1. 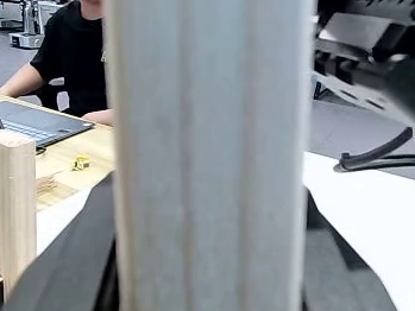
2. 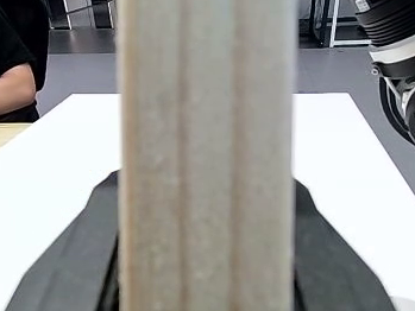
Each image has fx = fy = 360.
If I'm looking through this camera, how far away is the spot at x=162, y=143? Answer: about 0.051 m
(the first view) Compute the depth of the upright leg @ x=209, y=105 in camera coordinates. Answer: about 0.048 m
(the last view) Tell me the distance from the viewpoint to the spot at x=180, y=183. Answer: about 0.052 m
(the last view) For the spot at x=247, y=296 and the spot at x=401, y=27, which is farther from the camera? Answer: the spot at x=401, y=27
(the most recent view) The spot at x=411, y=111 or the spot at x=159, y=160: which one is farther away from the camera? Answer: the spot at x=411, y=111
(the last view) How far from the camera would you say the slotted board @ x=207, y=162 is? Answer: about 0.052 m
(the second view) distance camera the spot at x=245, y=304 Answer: about 0.054 m
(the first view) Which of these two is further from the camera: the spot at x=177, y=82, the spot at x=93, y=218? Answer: the spot at x=93, y=218
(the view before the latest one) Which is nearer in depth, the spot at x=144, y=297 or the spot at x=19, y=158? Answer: the spot at x=144, y=297
